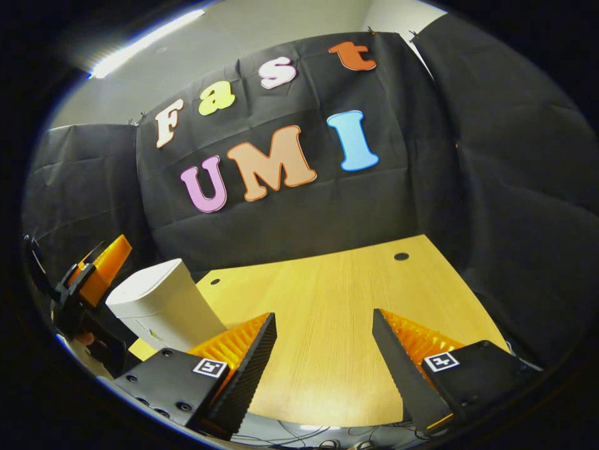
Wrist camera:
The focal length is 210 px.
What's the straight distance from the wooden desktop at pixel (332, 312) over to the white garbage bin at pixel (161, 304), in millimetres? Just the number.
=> 397
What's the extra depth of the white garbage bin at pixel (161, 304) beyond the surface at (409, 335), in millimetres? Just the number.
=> 209
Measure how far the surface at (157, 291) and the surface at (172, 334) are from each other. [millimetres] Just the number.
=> 119
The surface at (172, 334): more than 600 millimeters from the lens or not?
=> no
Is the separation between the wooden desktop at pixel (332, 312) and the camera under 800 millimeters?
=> yes
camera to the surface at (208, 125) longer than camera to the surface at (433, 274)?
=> yes
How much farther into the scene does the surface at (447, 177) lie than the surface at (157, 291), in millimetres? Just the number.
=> 383
